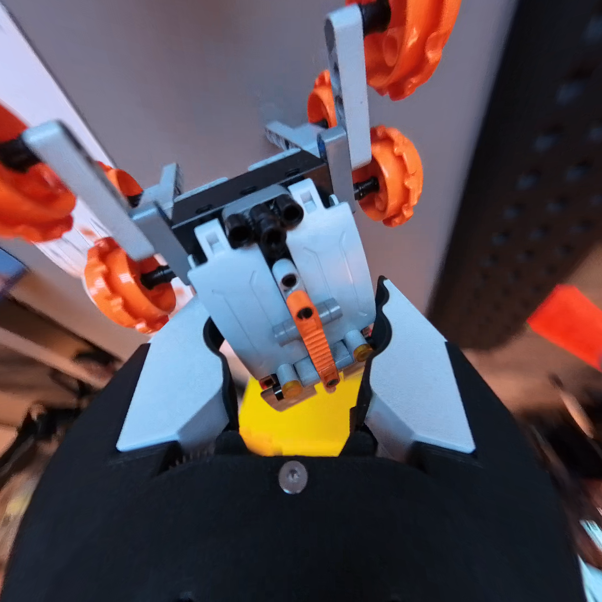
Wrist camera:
Input: From this vantage point, how far off is the point at (224,87), in inches?
Output: 5.6 inches.
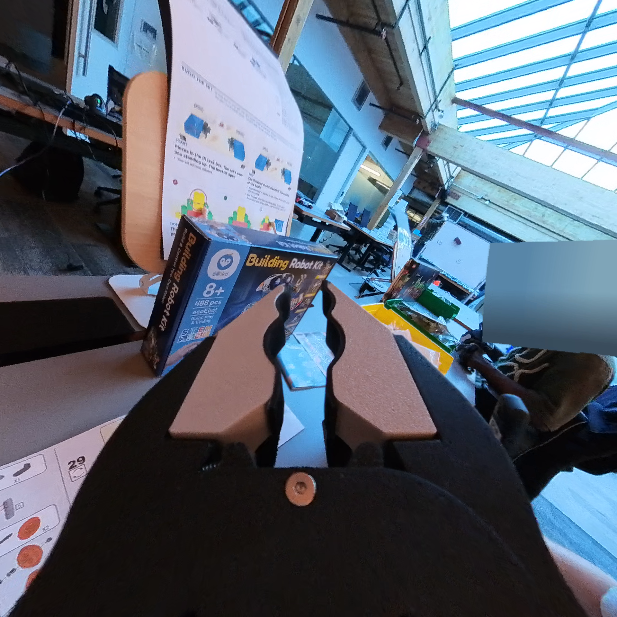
Input: From this vantage point, how far off is the point at (536,426), in inches?
Output: 36.4 inches.
